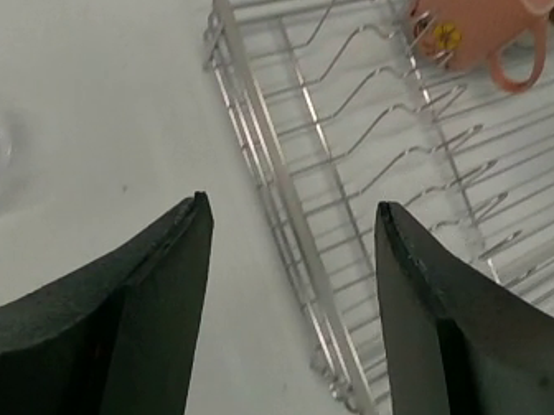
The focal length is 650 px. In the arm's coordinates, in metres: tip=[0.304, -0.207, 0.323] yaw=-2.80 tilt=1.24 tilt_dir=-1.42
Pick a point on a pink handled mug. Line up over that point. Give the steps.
Pink handled mug: pixel (464, 17)
Spot straight below the gripper: (76, 292)
Offset right in the image ≈ 0.245 m
Offset up in the image ≈ 0.212 m
Image right, in the arm's axes = (cos(yaw), sin(yaw)) = (cos(-2.80), sin(-2.80)) = (-0.942, -0.335)
Image up, in the arm's axes = (-sin(yaw), cos(yaw)) = (0.335, -0.942)
Move = offset right × image right + offset up × image up = 0.245 × (-0.942, -0.335) + 0.212 × (0.335, -0.942) = (-0.160, -0.282) m
New position = tip + move = (0.304, -0.207) + (-0.160, -0.282) = (0.144, -0.489) m
Distance to move = √((-0.160)² + (-0.282)²) = 0.324 m
Lined up already (within 0.02 m)? 0.324 ≥ 0.02, so no
